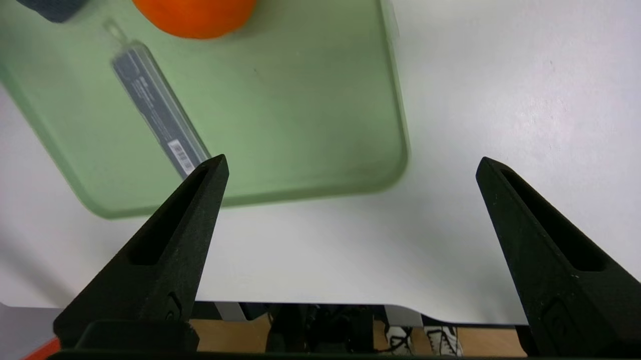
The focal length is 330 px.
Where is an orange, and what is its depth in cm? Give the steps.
Position in the image: (197, 19)
Opposite edges: (147, 19), (248, 19)
Size in pixels = 248 - 147 = 101 px
Real size ≈ 5.9 cm
Depth = focal length · real size / size in pixels = 330 · 5.9 / 101 = 19.3 cm
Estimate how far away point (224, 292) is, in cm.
40.9
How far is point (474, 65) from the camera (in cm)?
21.6
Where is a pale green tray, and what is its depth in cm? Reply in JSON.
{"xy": [283, 86], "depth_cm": 25.7}
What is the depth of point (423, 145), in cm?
25.1
